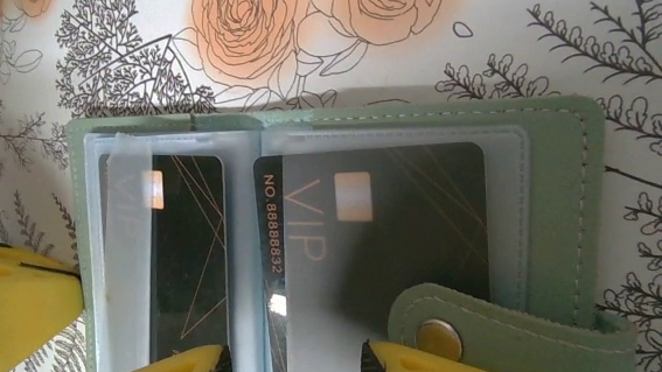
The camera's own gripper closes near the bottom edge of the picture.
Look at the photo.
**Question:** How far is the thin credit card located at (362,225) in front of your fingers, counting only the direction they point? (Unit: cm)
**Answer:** That'd be 1.9 cm.

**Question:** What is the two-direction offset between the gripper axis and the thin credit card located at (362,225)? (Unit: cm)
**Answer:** Go 1.5 cm to the right and 2.2 cm up.

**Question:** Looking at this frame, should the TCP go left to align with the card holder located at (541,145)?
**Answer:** no

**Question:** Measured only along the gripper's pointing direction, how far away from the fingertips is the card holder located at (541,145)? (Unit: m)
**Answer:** Something like 0.014 m.

